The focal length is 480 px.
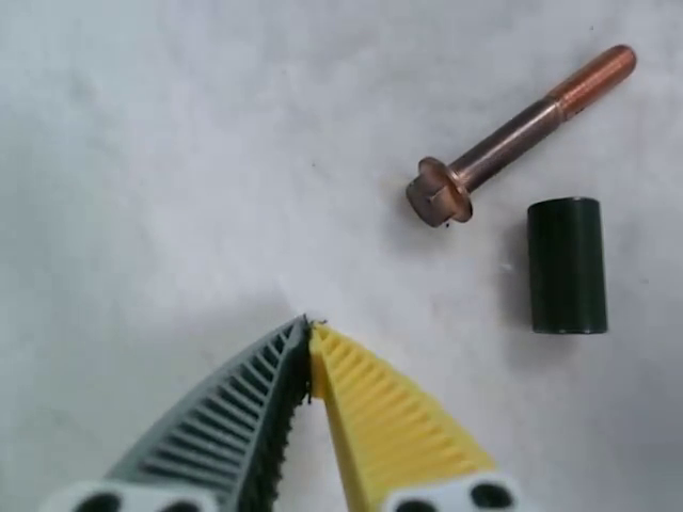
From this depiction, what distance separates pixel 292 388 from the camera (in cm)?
10.9

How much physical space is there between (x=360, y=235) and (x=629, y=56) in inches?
3.33

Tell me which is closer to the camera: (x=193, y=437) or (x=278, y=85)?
(x=193, y=437)

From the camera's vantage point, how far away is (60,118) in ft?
0.460

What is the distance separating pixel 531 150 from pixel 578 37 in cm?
3.5

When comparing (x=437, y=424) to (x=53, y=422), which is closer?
(x=437, y=424)

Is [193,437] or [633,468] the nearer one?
[193,437]

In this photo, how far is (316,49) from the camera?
138 millimetres

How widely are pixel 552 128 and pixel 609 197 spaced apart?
0.082 feet

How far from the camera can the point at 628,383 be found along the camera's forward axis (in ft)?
0.416

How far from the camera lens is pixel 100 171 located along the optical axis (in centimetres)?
13.8

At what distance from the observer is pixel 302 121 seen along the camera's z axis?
13.7 centimetres

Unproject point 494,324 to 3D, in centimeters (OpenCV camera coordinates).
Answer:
(4.3, 2.0, 13.0)

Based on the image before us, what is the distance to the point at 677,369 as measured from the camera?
0.416 feet

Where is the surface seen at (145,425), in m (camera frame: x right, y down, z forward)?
(-0.051, 0.047, 0.132)

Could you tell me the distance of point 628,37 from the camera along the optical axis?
0.440 feet

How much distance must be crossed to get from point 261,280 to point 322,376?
3.5 centimetres

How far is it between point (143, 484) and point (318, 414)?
61 millimetres

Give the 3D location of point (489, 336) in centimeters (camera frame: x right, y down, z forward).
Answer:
(4.2, 2.3, 13.0)

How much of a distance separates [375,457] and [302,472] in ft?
0.173

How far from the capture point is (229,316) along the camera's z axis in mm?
133
